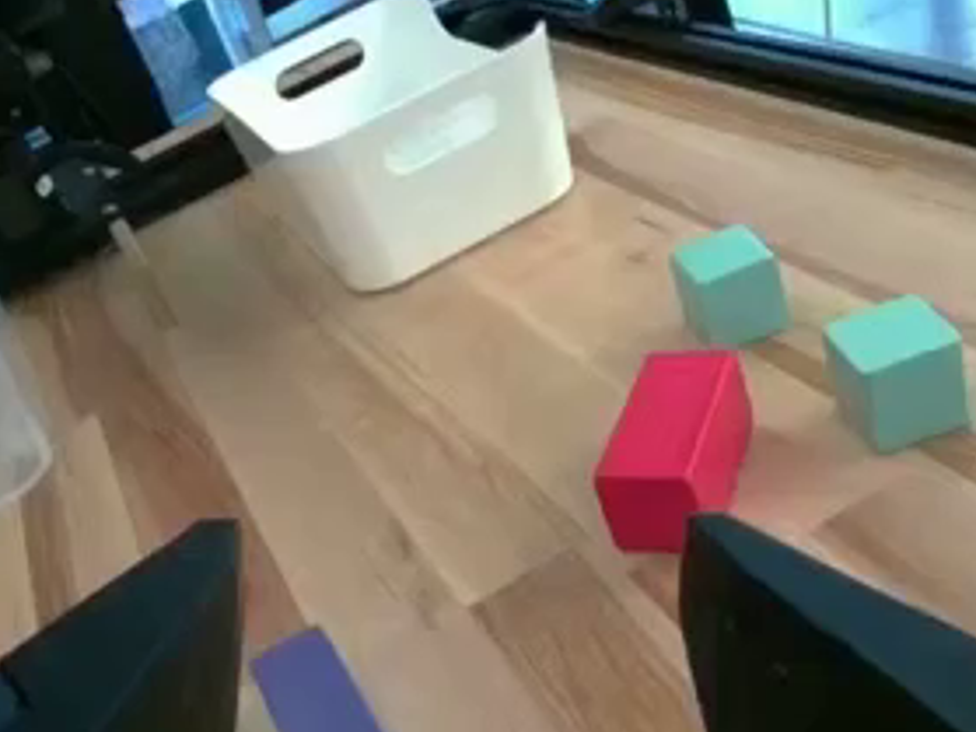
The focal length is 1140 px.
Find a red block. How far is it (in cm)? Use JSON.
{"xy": [676, 450], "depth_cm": 32.1}
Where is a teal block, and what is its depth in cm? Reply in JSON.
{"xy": [893, 344], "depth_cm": 32.3}
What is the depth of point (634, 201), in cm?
52.5
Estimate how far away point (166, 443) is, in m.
0.497
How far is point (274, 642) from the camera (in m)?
0.364
